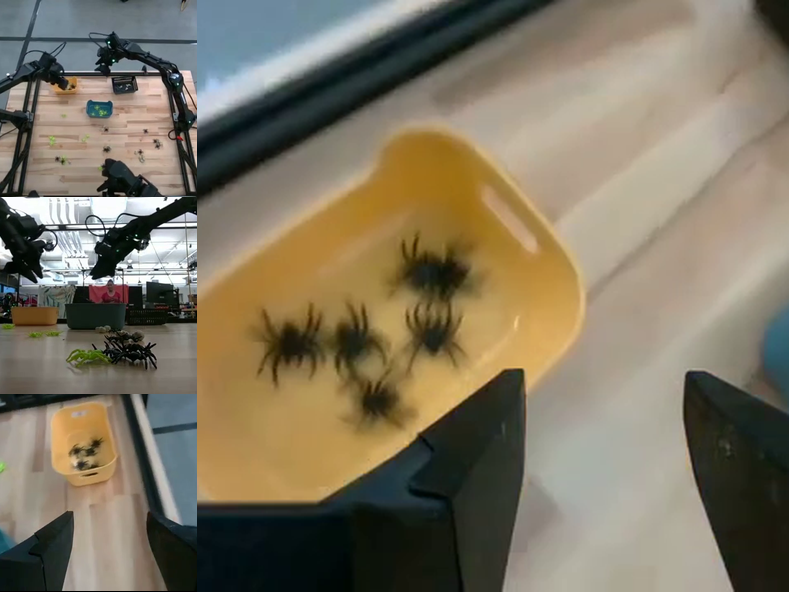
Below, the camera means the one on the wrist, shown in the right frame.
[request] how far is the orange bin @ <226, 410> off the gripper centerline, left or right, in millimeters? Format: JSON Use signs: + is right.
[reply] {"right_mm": -140}
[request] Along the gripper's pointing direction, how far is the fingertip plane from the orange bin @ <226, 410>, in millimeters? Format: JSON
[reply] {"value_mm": 81}
